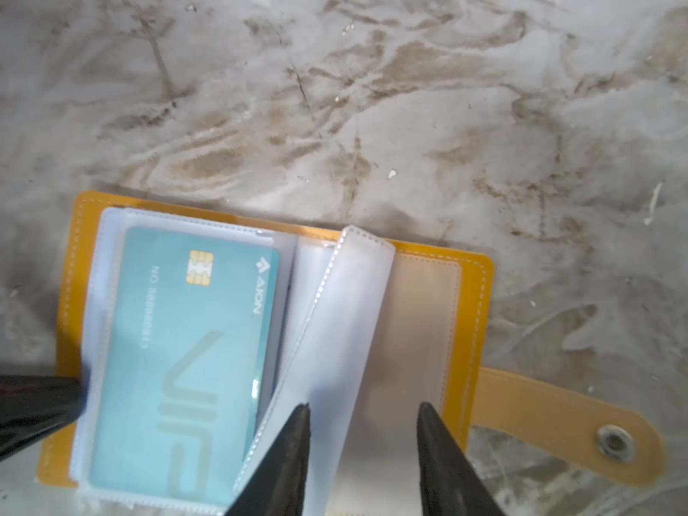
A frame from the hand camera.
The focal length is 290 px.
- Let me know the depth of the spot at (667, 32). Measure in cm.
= 11.2
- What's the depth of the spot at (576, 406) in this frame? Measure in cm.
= 11.1
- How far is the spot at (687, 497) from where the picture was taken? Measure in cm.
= 10.9
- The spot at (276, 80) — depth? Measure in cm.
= 11.9
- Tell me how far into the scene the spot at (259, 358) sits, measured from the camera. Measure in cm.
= 10.7
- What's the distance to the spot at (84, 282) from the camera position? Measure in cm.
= 11.8
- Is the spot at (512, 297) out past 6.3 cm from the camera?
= Yes
